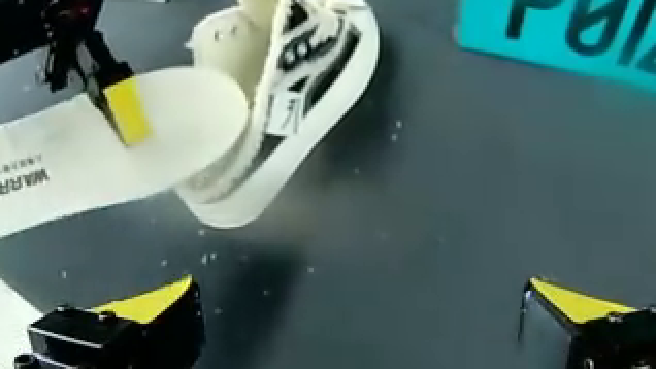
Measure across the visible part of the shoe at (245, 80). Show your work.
Real size ≈ 13.1 cm
Opposite edges: (193, 39), (319, 139)
Apparent size = sqrt((319 - 193)^2 + (139 - 39)^2) = 161 px
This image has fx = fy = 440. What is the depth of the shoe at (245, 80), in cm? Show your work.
Depth = focal length * real size / apparent size = 440 * 13.1 / 161 = 35.8 cm
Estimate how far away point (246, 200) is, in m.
0.305
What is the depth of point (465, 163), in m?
0.349
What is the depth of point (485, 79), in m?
0.407
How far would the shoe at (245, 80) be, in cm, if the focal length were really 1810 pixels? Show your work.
Depth = focal length * real size / apparent size = 1810 * 13.1 / 161 = 147.3 cm
